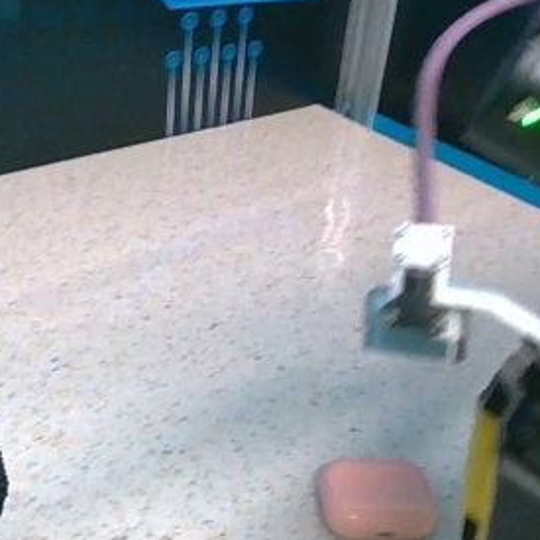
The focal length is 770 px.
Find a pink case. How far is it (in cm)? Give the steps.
Pixel: (376, 499)
Endpoints: (321, 500), (434, 500)
Span in the image = 434 − 321 = 113 px
Physical span ≈ 5.9 cm
Distance = focal length × physical span / span in the image = 770 × 5.9 / 113 = 40.2 cm
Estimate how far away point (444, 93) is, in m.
0.92
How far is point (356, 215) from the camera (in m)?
0.71
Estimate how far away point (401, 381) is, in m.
0.51
